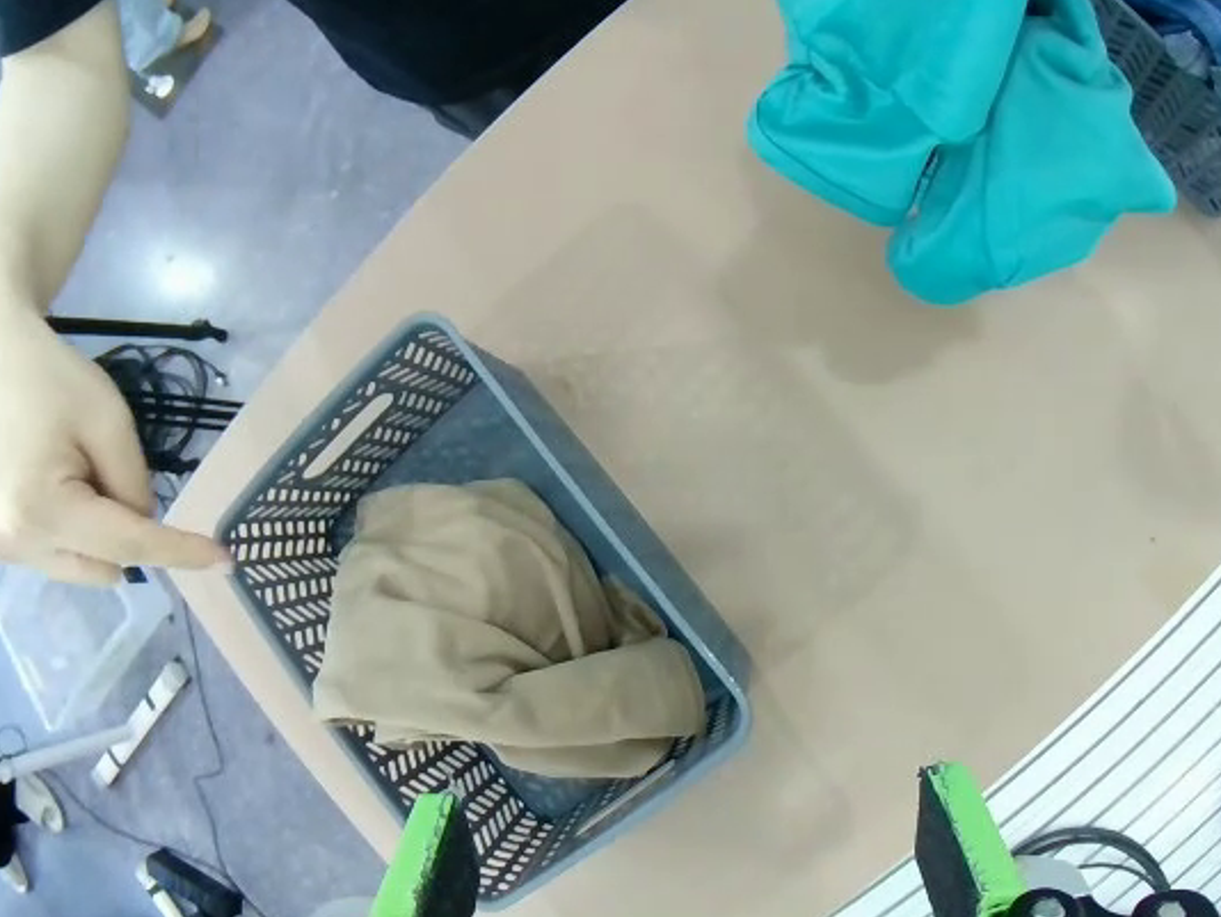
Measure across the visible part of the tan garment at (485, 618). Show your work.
Real size ~ 21.9 cm
Edges: (334, 588), (688, 659)
Size in the image = sqrt((688 - 334)**2 + (659 - 588)**2) = 361 px
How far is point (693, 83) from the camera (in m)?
0.537
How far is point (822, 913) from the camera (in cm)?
55.2
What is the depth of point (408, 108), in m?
1.501
